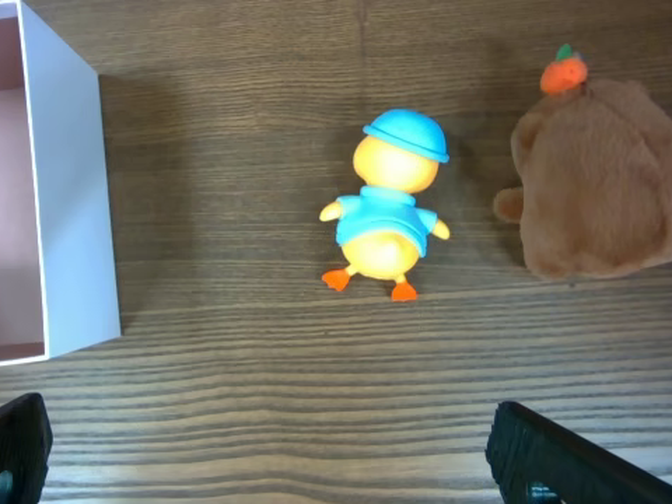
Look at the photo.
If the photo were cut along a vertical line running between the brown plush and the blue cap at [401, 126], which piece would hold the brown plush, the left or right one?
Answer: right
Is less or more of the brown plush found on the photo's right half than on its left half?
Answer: more
